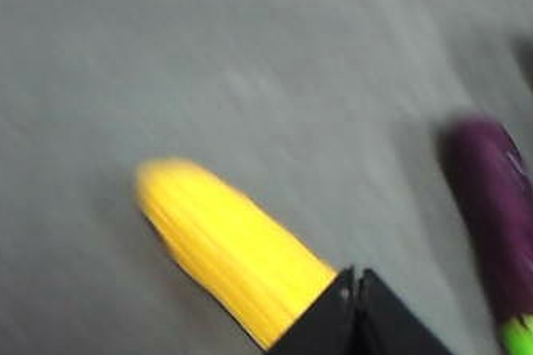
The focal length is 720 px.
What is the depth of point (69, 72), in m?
0.39
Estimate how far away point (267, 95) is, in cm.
43.3
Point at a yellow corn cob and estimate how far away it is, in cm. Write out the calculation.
Location: (229, 246)
Edge pixels: (188, 275), (254, 204)
Size in pixels = sqrt((254 - 188)**2 + (275 - 204)**2) = 97 px
Physical size ~ 4.3 cm
Distance = focal length * physical size / size in pixels = 720 * 4.3 / 97 = 31.9 cm
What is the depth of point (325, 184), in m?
0.40
